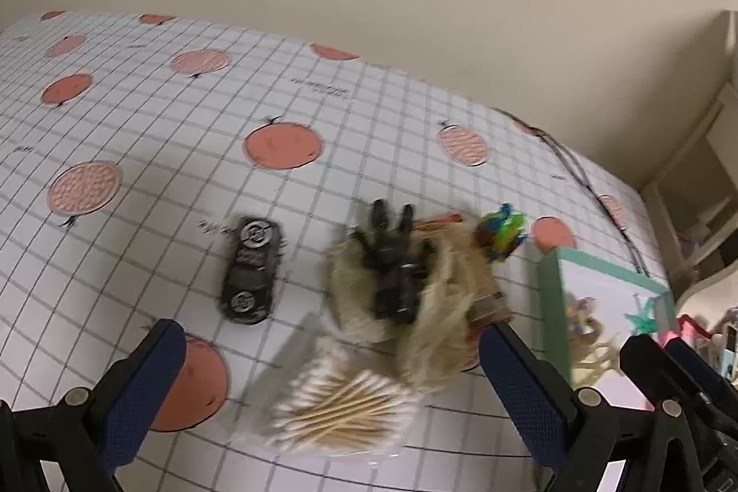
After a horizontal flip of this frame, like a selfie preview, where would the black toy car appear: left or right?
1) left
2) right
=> 2
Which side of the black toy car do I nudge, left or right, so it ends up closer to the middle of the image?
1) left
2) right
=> 1
